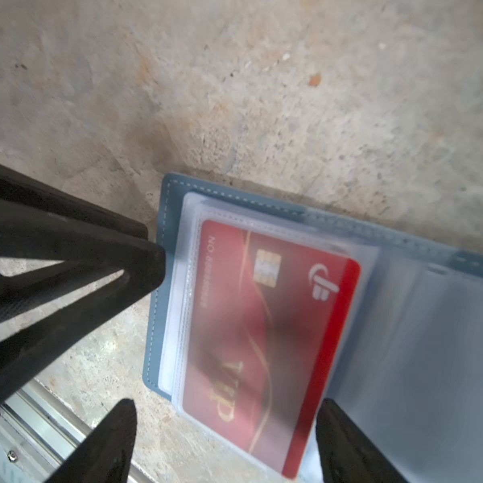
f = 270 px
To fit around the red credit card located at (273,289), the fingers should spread 5 cm.
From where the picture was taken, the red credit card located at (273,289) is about 9 cm away.
